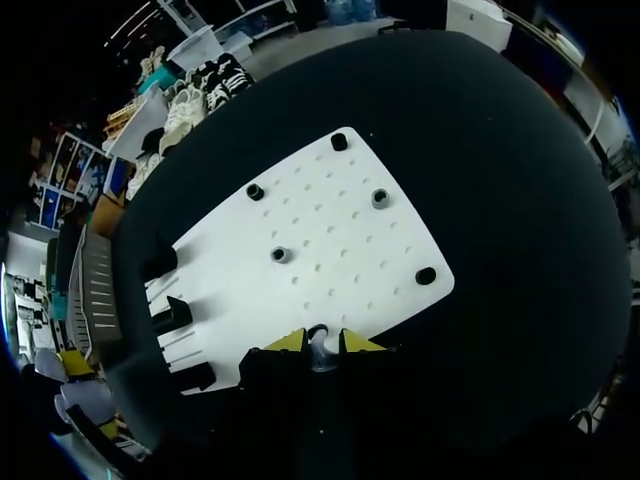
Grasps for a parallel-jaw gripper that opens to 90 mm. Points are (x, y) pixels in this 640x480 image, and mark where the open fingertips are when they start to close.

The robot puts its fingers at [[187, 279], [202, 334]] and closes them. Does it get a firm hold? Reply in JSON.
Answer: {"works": true}

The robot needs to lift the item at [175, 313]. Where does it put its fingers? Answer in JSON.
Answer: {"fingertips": [[172, 295], [186, 342]]}

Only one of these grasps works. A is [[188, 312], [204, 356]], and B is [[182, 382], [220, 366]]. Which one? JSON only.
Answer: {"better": "B", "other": "misses"}

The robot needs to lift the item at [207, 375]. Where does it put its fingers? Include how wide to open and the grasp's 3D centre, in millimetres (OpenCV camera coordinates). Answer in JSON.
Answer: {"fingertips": [[189, 355], [208, 394]], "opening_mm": 44, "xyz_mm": [-122, 121, 152]}

